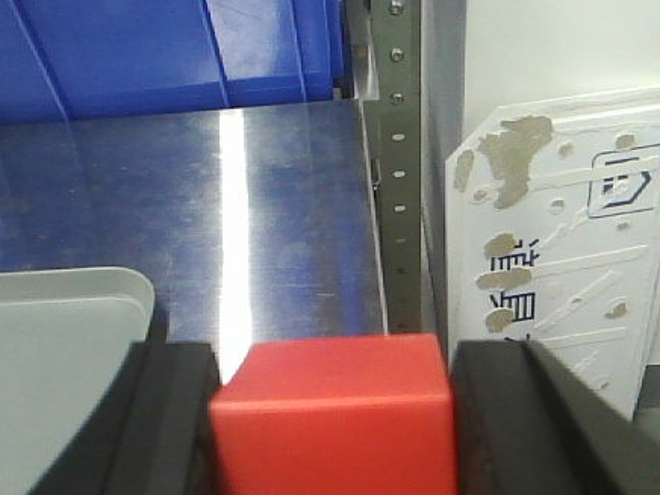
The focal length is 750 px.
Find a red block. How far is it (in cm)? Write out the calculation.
Position in the image: (335, 473)
Endpoints: (220, 467), (456, 453)
Apparent size = sqrt((456 - 220)^2 + (467 - 453)^2) = 236 px
True size ≈ 3.1 cm
Distance = focal length * true size / apparent size = 750 * 3.1 / 236 = 9.9 cm
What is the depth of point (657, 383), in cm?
118.6
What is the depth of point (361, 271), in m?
0.435
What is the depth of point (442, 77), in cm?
90.6
